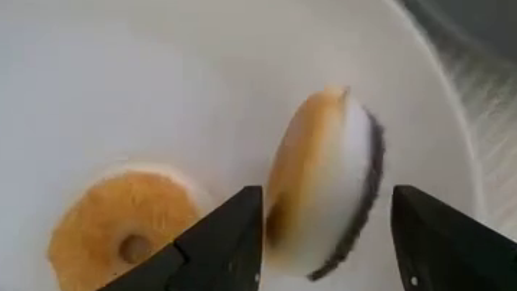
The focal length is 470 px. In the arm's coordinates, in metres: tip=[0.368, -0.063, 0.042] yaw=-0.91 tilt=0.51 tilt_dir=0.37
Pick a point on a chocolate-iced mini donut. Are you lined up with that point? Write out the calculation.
Chocolate-iced mini donut: at (324, 195)
Where the gripper would land: (313, 206)
Gap right in the image ≈ -0.002 m
Gap up in the image ≈ 0.003 m
Image right, in the arm's axes = (cos(yaw), sin(yaw)) = (cos(-0.91), sin(-0.91)) = (0.614, -0.790)
Image up, in the arm's axes = (-sin(yaw), cos(yaw)) = (0.790, 0.614)
Move = gap right × image right + gap up × image up = -0.002 × (0.614, -0.790) + 0.003 × (0.790, 0.614) = (0.001, 0.003) m
New position = tip + move = (0.368, -0.063) + (0.001, 0.003) = (0.369, -0.060) m
Length of the move = √(0.001² + 0.003²) = 0.003 m
Lined up (within 0.02 m)? 0.003 < 0.02, so yes
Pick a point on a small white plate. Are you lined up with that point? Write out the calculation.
Small white plate: at (23, 77)
Where the gripper would land: (313, 206)
Gap right in the image ≈ -0.080 m
Gap up in the image ≈ 0.038 m
Image right, in the arm's axes = (cos(yaw), sin(yaw)) = (cos(-0.91), sin(-0.91)) = (0.614, -0.790)
Image up, in the arm's axes = (-sin(yaw), cos(yaw)) = (0.790, 0.614)
Move = gap right × image right + gap up × image up = -0.080 × (0.614, -0.790) + 0.038 × (0.790, 0.614) = (-0.019, 0.087) m
New position = tip + move = (0.368, -0.063) + (-0.019, 0.087) = (0.349, 0.024) m
Length of the move = √((-0.019)² + 0.087²) = 0.089 m
Lined up (within 0.02 m)? 0.089 ≥ 0.02, so no
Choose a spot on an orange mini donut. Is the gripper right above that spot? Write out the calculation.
Orange mini donut: at (124, 234)
Where the gripper would land: (313, 206)
Gap right in the image ≈ -0.048 m
Gap up in the image ≈ -0.008 m
Image right, in the arm's axes = (cos(yaw), sin(yaw)) = (cos(-0.91), sin(-0.91)) = (0.614, -0.790)
Image up, in the arm's axes = (-sin(yaw), cos(yaw)) = (0.790, 0.614)
Move = gap right × image right + gap up × image up = -0.048 × (0.614, -0.790) + (-0.008) × (0.790, 0.614) = (-0.036, 0.033) m
New position = tip + move = (0.368, -0.063) + (-0.036, 0.033) = (0.332, -0.030) m
Length of the move = √((-0.036)² + 0.033²) = 0.049 m
Lined up (within 0.02 m)? 0.049 ≥ 0.02, so no
